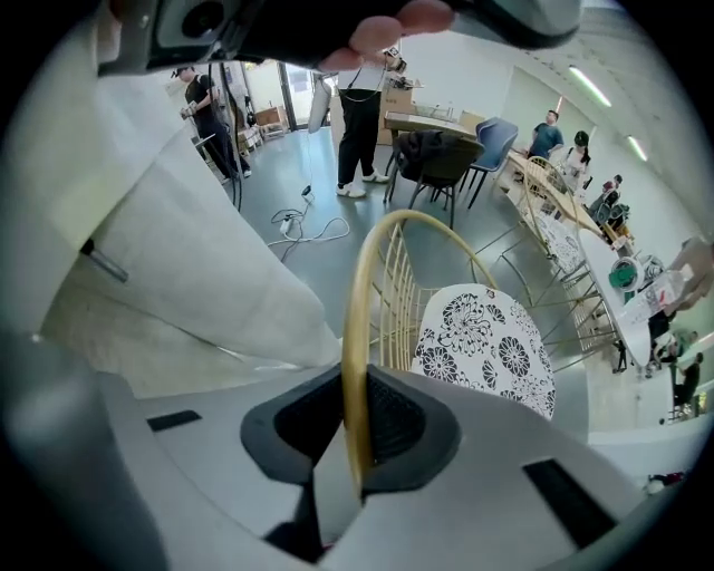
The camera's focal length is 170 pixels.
The spot at pixel <273, 209> is less than 9 feet from camera, true? Answer yes or no. Answer: yes
The spot at pixel <324, 139> vs the spot at pixel <348, 211>: how much deeper into the scene is the first? A rough figure will do. Answer: about 4 feet
Please compute the straight-line distance between the spot at pixel <291, 254> and the spot at pixel <273, 209>. A rough figure will do. Answer: about 2 feet
Estimate how far from the lens the spot at pixel <491, 152> is. A rough figure will do. Answer: about 3 feet
Quick sanity check: the spot at pixel <291, 254> more than 6 feet out from the camera? Answer yes or no. Answer: no
